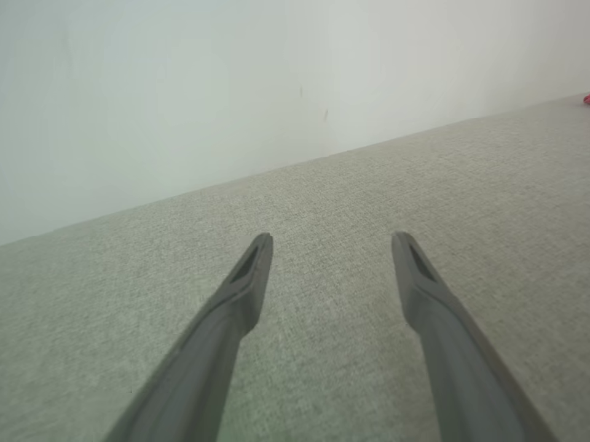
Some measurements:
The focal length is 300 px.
What's the distance to pixel (59, 239) from the camera position (cm)? Answer: 21.7 centimetres
Is pixel (50, 161) less than 80 centimetres from the camera? Answer: yes
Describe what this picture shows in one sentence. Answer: Two dark gripper fingers reach over a plain, speckled grey surface with a pale wall behind it and a small bit of red at the right edge.
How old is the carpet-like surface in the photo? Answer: The photo doesn't show how old the surface is, so I can't tell.
By what amount is pixel (314, 137) deeper than pixel (538, 294) (cm)? Answer: 34.4 centimetres
Tell me how far into the scene the pale wall at (182, 93) sits, measured from the camera. I need it in cm. Answer: 37.2 centimetres
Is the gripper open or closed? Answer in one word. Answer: Open
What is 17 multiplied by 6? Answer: 17 multiplied by 6 is 102.
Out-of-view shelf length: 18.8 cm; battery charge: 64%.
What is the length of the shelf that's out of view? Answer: 18.8 cm
